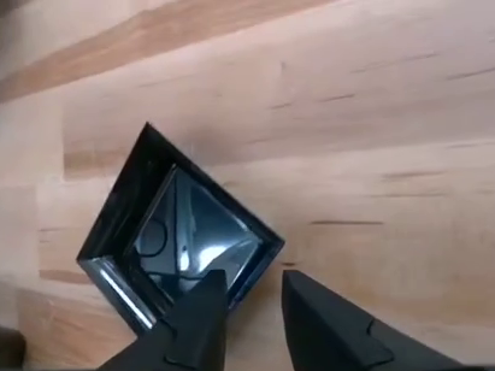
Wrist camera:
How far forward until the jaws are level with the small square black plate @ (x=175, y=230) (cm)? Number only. 2.6
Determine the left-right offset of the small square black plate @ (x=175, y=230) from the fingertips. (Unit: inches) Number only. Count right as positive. -1.0
